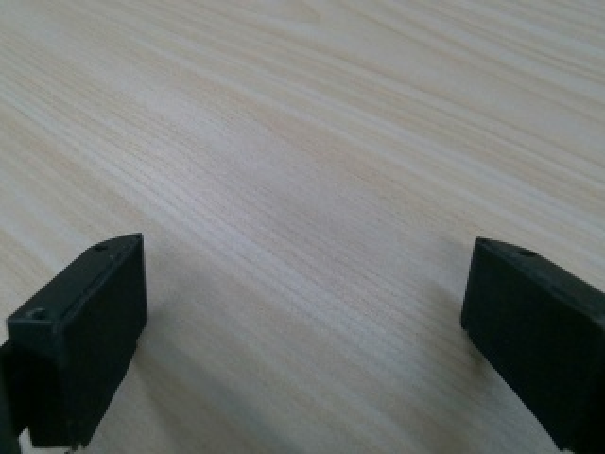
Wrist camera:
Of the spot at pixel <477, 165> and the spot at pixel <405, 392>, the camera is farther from the spot at pixel <477, 165>.
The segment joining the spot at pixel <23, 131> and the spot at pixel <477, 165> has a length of 14.6 cm.
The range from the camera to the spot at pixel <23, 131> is 12.6 cm.
